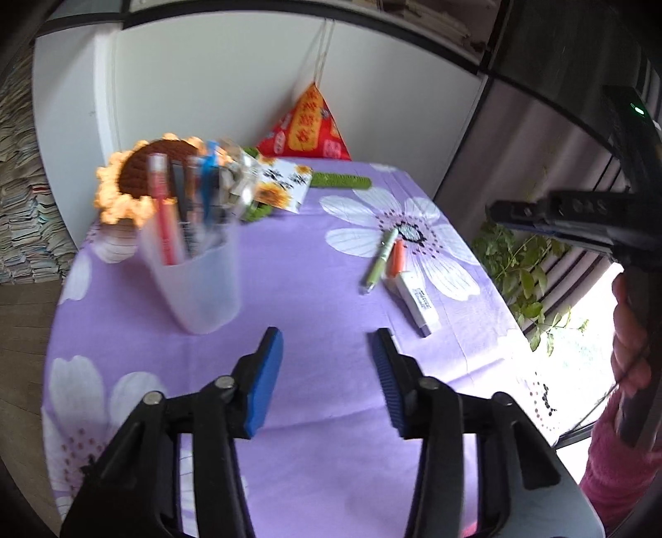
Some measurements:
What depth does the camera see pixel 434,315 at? ~25.5 centimetres
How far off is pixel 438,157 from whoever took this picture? ~78.1 centimetres
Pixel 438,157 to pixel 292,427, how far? ~90.3 centimetres
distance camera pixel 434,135 ~70.5 centimetres
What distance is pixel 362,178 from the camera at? ~40.8 centimetres
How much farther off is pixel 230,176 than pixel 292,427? ~12.8 centimetres
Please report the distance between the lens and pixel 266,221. ~31.2 centimetres
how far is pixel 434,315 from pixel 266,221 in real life ~23.1 centimetres
